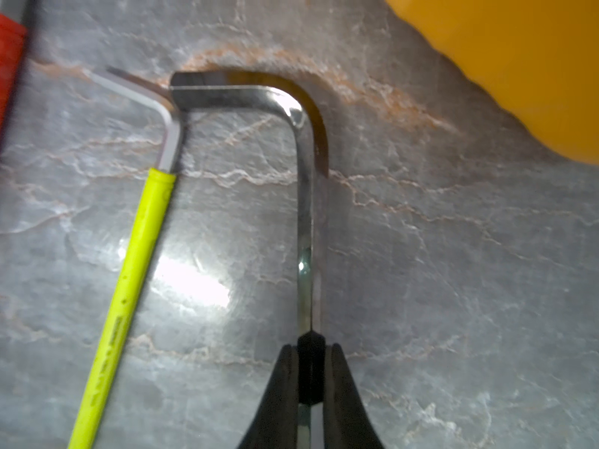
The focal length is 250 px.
Question: If I'm looking through this camera, how far away is the spot at pixel (x=274, y=17)? Answer in cm.
Answer: 8.5 centimeters from the camera.

Question: So how far away from us is the spot at pixel (x=107, y=203) in this picture? Answer in cm.
Answer: 9.4 centimeters, roughly.

Question: camera to the spot at pixel (x=119, y=381) distance pls
Answer in cm.
Answer: Approximately 10.5 centimeters.

Question: Using depth, how far is the spot at pixel (x=325, y=109) from the spot at pixel (x=119, y=381)? Answer in cm.
Answer: About 12.9 centimeters.

Question: In this photo, does the spot at pixel (x=325, y=109) lie less than 18 centimeters from the point the shot was taken from? Yes or no?
Answer: yes

Question: Guess how far the spot at pixel (x=255, y=232) is from the lens. Answer in cm.
Answer: The camera is 9.7 centimeters from the spot at pixel (x=255, y=232).

Question: From this vantage point, how far off is the spot at pixel (x=466, y=415)? Answer in cm.
Answer: The spot at pixel (x=466, y=415) sits about 11.4 centimeters away.

